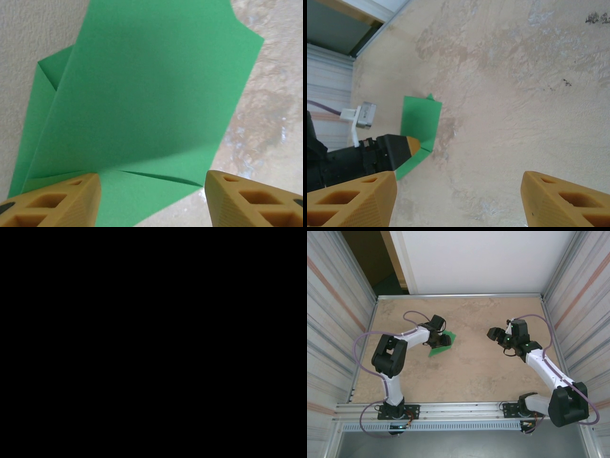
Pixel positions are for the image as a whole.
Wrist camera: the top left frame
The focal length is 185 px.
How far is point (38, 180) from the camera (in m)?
0.082
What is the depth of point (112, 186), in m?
0.097
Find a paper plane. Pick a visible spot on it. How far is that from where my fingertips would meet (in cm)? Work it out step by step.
Where the fingertips would meet: pixel (151, 179), depth ≈ 9.4 cm
Paper plane: pixel (142, 104), depth ≈ 9.2 cm
Forward = object depth - fingertip depth = 9.2 - 9.4 = -0.2 cm
Right of the fingertips ≈ -0.4 cm
Down from the fingertips ≈ -3.8 cm
Total distance = √(forward² + right² + down²) = √((-0.2)² + (-0.4)² + (-3.8)²) = 3.8 cm
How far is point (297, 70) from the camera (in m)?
0.120
